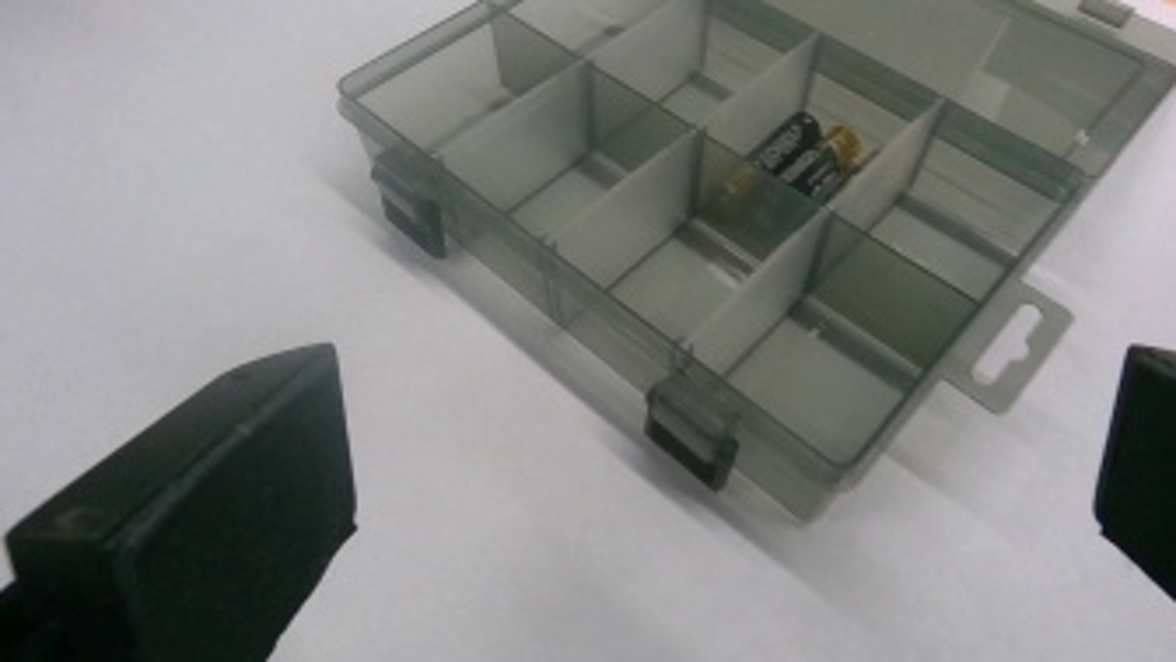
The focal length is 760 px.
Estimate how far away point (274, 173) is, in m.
0.274
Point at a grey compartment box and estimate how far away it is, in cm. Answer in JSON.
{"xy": [565, 117], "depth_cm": 25.6}
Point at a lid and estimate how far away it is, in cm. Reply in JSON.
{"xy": [1030, 47], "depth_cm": 30.8}
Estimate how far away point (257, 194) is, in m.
0.269
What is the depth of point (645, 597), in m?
0.195
